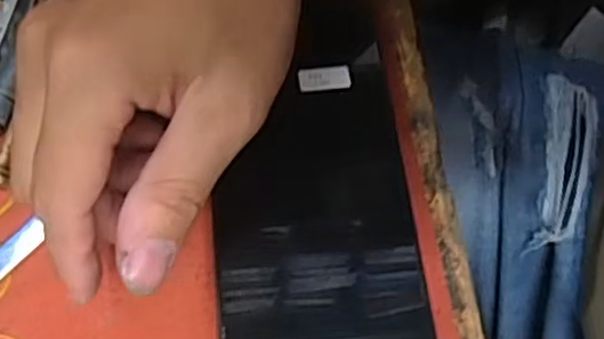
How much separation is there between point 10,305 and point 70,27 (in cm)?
12.5

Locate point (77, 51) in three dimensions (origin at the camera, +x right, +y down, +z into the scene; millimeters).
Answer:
(-63, -33, 197)

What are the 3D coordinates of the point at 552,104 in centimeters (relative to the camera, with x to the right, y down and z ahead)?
(14.7, -3.9, 44.9)

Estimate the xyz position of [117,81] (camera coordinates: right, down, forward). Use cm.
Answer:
(-5.3, -2.5, 20.2)

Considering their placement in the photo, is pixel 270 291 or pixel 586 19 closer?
pixel 586 19

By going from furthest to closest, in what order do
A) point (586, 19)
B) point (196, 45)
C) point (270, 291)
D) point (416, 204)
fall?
point (270, 291) > point (586, 19) > point (416, 204) > point (196, 45)

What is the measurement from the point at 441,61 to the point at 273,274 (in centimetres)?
57.0

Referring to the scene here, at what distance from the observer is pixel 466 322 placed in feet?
0.936

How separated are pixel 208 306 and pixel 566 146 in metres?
0.261

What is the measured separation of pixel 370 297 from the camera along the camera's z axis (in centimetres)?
104.1

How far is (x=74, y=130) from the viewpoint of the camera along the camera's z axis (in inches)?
8.02

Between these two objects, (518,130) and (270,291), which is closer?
(518,130)

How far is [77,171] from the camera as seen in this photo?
8.23 inches

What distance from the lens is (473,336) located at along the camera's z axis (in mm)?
284

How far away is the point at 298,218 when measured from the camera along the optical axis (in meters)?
0.954

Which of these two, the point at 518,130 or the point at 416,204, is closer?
the point at 416,204

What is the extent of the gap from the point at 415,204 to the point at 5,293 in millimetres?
165

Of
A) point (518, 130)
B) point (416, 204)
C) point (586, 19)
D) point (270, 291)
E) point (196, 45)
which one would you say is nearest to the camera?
point (196, 45)

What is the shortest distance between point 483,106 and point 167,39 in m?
0.279

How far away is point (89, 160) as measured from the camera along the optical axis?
0.683 feet

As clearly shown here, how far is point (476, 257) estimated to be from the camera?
463 millimetres

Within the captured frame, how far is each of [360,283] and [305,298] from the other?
0.083 m

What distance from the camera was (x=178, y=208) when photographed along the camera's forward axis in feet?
0.731
